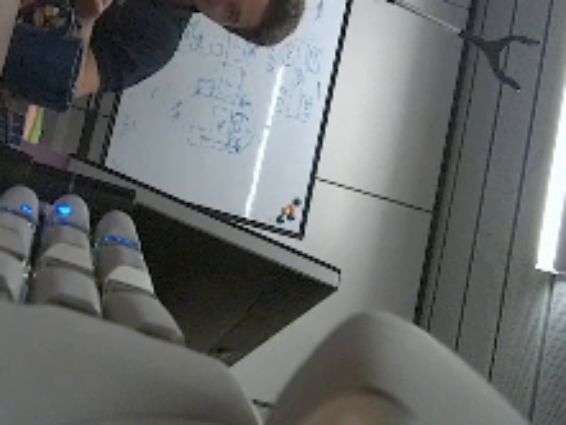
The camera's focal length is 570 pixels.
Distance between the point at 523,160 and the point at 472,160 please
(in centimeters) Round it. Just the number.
26

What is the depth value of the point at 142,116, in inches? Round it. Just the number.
75

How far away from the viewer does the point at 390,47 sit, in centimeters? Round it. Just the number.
249

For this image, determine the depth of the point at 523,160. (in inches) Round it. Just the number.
86

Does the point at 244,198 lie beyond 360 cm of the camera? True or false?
false

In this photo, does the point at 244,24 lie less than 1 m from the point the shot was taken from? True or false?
false

